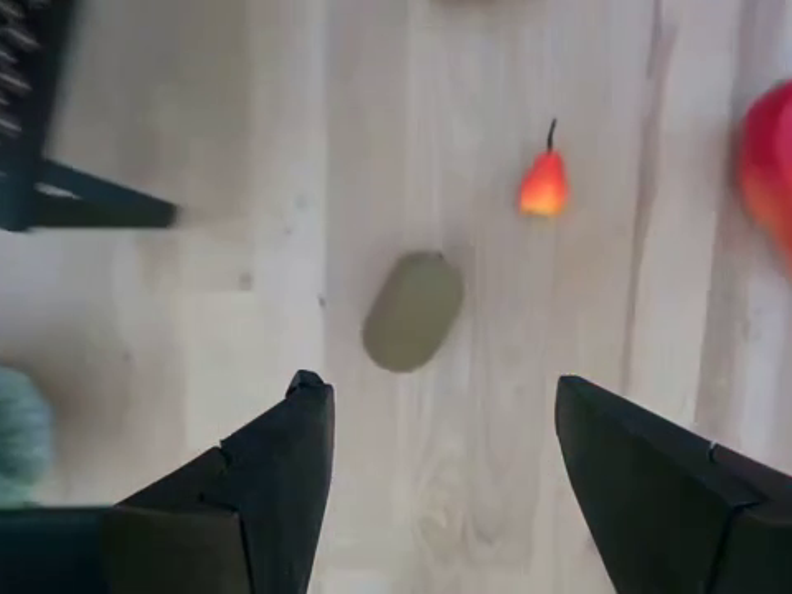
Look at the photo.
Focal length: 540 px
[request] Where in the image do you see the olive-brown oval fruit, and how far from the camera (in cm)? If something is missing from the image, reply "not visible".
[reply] x=414, y=311, 29.4 cm
